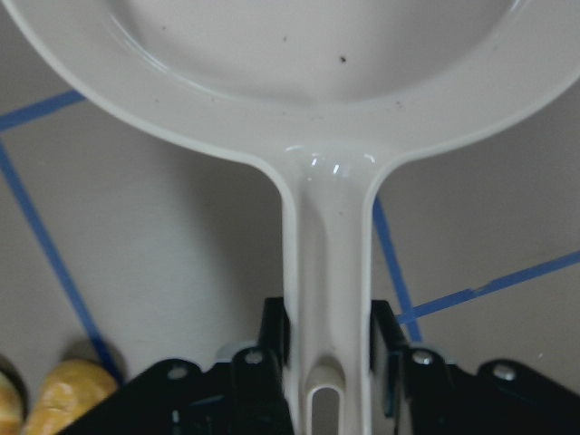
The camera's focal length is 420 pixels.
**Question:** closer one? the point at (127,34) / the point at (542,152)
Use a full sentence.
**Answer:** Looking at the point at (127,34) and the point at (542,152), what sits nearer the lens is the point at (127,34).

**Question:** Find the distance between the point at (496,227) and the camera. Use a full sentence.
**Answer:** The distance between the camera and the point at (496,227) comes out to 33.4 centimeters.

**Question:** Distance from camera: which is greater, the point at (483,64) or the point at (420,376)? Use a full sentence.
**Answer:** Of the point at (483,64) and the point at (420,376), the camera is farther from the point at (483,64).

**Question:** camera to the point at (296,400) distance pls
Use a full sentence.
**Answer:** The depth of the point at (296,400) is 14.0 centimeters.

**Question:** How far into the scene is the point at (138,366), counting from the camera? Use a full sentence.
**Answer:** The point at (138,366) sits 33.6 centimeters from the camera.

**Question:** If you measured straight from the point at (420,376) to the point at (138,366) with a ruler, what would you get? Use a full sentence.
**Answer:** The direct distance between the point at (420,376) and the point at (138,366) works out to 30.0 centimeters.

